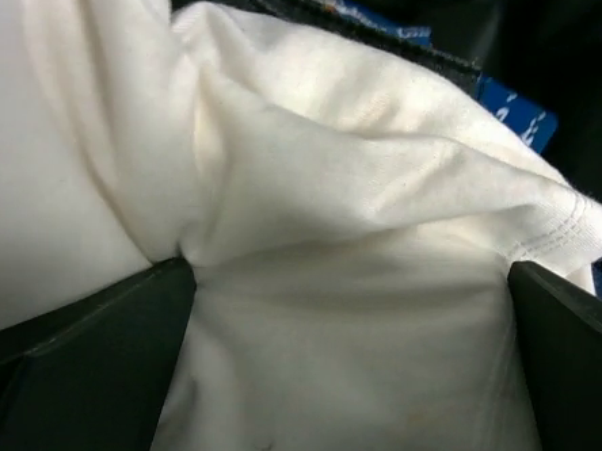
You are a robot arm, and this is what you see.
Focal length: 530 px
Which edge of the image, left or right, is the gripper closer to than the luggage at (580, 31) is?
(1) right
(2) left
(2)
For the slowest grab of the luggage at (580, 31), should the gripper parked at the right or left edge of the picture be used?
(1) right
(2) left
(2)
